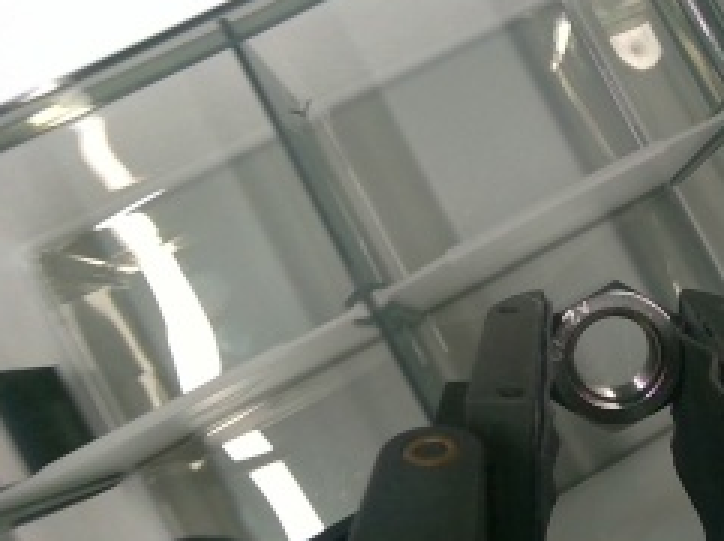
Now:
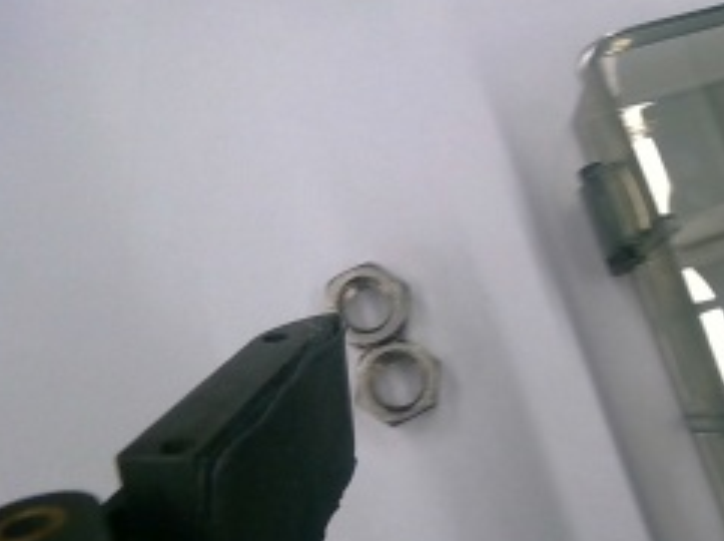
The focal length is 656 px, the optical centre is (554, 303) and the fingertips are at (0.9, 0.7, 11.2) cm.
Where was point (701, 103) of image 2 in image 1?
[232, 188]
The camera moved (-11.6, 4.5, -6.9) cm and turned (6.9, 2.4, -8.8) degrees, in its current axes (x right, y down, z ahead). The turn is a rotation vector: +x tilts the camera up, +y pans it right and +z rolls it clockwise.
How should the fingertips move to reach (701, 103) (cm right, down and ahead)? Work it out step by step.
Same point in image 1: (232, 188)
Lens distortion: small
Corrected for the turn = (232, 188) rotated by (-6.9, -2.4, 8.8) degrees = (219, 216)
Shift in x = 219 - 701 = -482 px
Pixels from centre = 219 - 554 = -335 px
Depth = (focal length * move right - pixels from centre * move ahead) / shift = (656 * (-11.6) - (-335) * (-6.9)) / (-482) = (-7609.6 - 2311.5) / (-482) = -9921.1 / (-482) = 20.6 cm
Right of the camera = (x - centre x) * depth / focal length = (701 - 554) * 20.6 / 656 = 4.6 cm
Down from the camera = (y - centre y) * depth / focal length = (103 - 303) * 20.6 / 656 = -6.3 cm
From the fingertips = (right, down, depth) - fingertips = (4.6, -6.3, 20.6) - (0.9, 0.7, 11.2) = (3.7, -7.0, 9.4) cm
Between the fingers? no
